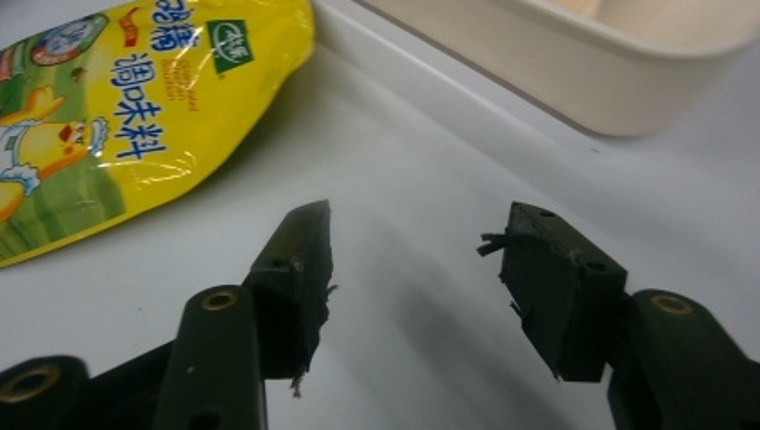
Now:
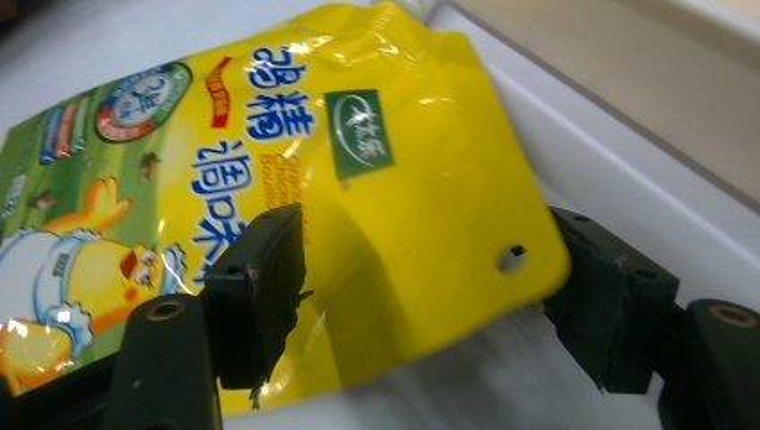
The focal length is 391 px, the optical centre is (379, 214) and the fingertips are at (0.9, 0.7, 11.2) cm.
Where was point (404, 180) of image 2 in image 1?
[260, 68]
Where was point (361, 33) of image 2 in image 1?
out of view
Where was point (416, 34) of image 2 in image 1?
out of view
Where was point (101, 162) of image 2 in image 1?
[38, 78]
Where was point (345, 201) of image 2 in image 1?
[222, 86]
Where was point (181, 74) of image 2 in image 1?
[100, 20]
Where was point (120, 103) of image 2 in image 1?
[52, 42]
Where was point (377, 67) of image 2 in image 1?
[244, 6]
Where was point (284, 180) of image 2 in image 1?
[178, 74]
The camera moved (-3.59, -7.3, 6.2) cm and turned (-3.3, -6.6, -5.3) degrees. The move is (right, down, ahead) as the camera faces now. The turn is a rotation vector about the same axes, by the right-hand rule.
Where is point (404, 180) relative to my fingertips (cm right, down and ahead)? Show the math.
In image 1: (260, 68)
Lens distortion: small
Corrected for the turn = (260, 68) rotated by (3.3, 6.6, 5.3) degrees = (320, 38)
Disparity in y = 38 − 180 = -142 px
Pixels from centre = 38 − 214 = -176 px
Depth = (focal length × move down − pixels from centre × move ahead) ÷ disparity = (391 × (-7.3) − (-176) × 6.2) ÷ (-142) = (-2854.3 − (-1091.2)) ÷ (-142) = -1763.1 ÷ (-142) = 12.4 cm
Right of the camera = (x − centre x) × depth ÷ focal length = (404 − 379) × 12.4 ÷ 391 = 0.8 cm
Down from the camera = (y − centre y) × depth ÷ focal length = (180 − 214) × 12.4 ÷ 391 = -1.1 cm
Offset = (right, down, depth) − fingertips = (0.8, -1.1, 12.4) − (0.9, 0.7, 11.2) = (-0.1, -1.8, 1.2) cm
Between the fingers? no
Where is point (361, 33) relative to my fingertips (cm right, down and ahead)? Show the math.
In image 1: out of view, so can't triangulate
Depth by eye ≈ 14.7 cm
Right of the camera = (x − centre x) × depth ÷ focal length = (361 − 379) × 14.7 ÷ 391 = -0.7 cm
Down from the camera = (y − centre y) × depth ÷ focal length = (33 − 214) × 14.7 ÷ 391 = -6.8 cm
Offset = (right, down, depth) − fingertips = (-0.7, -6.8, 14.7) − (0.9, 0.7, 11.2) = (-1.6, -7.5, 3.5) cm
Between the fingers? no
